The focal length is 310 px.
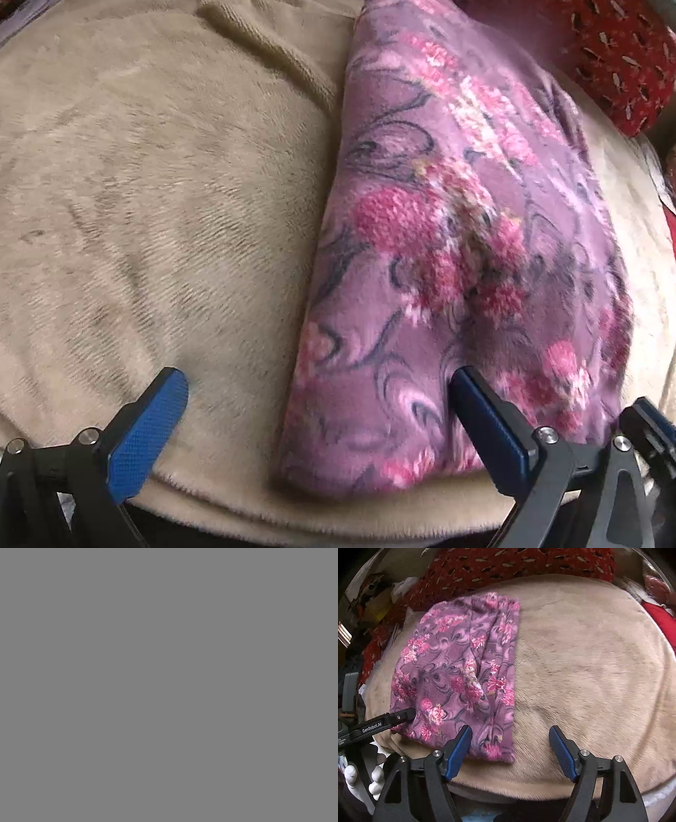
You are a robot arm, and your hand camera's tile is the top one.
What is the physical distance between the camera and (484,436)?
0.074 meters

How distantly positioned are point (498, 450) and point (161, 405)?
0.323 ft

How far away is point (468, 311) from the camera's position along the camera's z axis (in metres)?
0.099

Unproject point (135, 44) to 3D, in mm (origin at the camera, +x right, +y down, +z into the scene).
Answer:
(-111, -132, 111)

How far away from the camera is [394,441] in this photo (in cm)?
7.5

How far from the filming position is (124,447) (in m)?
0.053

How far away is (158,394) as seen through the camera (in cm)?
7.8

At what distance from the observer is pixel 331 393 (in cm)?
7.8

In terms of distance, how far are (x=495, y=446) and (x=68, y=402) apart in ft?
0.475

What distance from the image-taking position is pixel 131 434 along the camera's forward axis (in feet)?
0.190

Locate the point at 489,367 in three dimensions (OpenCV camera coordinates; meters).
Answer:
(0.054, 0.033, 0.097)

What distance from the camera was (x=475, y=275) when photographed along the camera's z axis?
0.098m

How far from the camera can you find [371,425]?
0.075m

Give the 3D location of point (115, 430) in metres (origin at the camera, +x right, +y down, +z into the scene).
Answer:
(-0.056, 0.040, 0.056)
